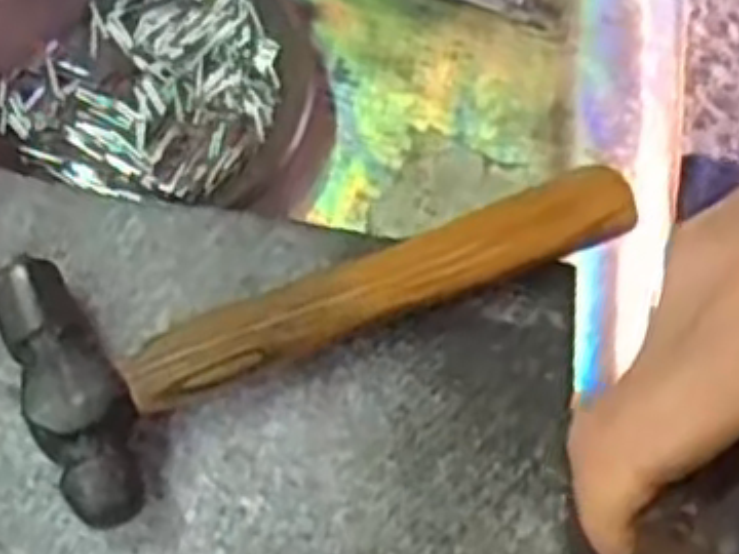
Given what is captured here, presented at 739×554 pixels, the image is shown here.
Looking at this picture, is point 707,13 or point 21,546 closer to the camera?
point 21,546

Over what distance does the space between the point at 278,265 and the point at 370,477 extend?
5.9cm

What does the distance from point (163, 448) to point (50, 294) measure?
45mm

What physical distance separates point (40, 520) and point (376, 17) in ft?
0.694

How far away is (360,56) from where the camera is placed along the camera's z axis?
1.338 ft

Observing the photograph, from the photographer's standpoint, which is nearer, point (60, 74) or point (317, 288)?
point (317, 288)

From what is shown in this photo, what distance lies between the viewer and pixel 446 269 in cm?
29.9

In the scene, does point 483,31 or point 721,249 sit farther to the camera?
point 483,31

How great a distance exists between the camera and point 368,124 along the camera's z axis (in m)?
0.398

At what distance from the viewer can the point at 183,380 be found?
0.912 feet

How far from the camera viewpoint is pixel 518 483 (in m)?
0.291

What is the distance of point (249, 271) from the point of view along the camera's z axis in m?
0.309

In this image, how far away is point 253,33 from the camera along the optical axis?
39.4 centimetres

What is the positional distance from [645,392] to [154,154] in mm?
189

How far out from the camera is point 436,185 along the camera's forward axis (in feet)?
1.279

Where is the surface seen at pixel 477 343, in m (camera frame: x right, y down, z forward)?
(0.026, 0.016, 0.305)

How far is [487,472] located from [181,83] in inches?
6.66

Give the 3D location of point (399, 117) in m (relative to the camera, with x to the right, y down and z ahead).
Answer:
(0.009, -0.050, 0.399)

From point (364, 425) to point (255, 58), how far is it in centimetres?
14.6

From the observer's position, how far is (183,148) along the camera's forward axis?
15.01 inches

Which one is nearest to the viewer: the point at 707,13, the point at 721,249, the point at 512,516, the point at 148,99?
the point at 721,249

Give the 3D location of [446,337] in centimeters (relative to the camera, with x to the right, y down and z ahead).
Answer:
(1.9, 1.5, 30.5)

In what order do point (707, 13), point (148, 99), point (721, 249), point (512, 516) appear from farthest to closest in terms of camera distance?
point (707, 13), point (148, 99), point (512, 516), point (721, 249)
